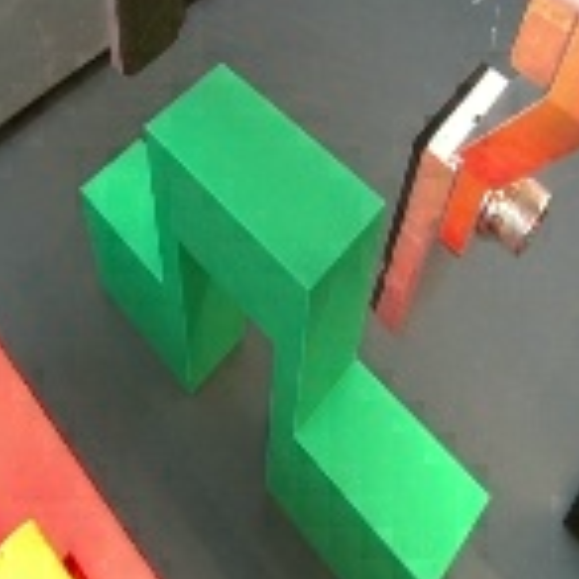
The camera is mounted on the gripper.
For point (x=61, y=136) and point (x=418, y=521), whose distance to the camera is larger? point (x=61, y=136)
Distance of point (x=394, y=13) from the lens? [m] 0.369
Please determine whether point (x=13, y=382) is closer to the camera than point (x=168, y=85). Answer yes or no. Yes.
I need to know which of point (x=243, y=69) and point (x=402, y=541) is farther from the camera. point (x=243, y=69)
